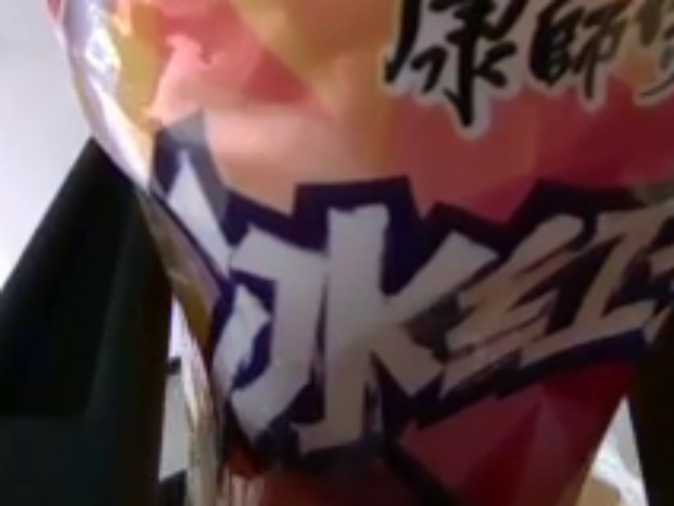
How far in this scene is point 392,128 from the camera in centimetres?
6.8

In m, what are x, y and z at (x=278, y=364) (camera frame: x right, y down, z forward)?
(-0.005, 0.009, 0.083)

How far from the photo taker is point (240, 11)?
6.3 centimetres

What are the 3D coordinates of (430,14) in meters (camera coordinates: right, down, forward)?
(0.006, -0.015, 0.063)

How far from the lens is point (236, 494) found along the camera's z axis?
0.321 feet

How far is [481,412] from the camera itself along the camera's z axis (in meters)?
0.09

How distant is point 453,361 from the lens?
0.08 meters

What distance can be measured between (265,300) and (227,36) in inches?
0.88

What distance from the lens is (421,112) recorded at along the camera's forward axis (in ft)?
0.22

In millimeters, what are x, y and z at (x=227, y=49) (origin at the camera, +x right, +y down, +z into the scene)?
(-7, -13, 65)

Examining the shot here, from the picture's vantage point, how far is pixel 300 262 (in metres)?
0.08

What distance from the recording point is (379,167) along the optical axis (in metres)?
0.07

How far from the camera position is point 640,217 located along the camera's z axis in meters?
0.08

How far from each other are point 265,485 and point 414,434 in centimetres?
1.5
